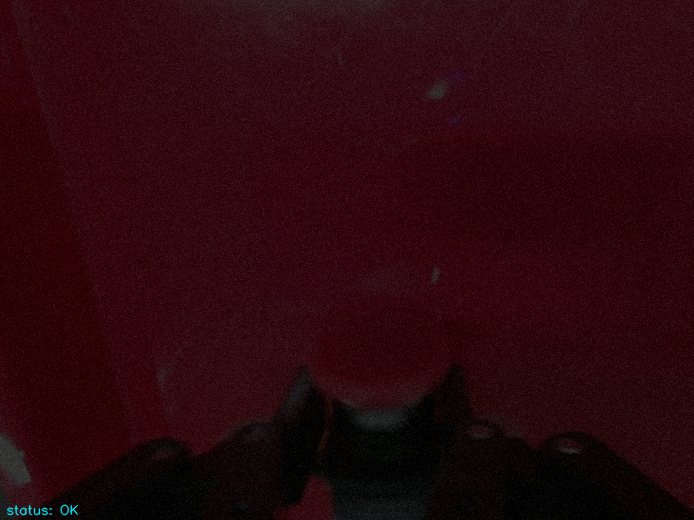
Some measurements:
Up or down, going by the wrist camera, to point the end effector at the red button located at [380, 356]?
Up
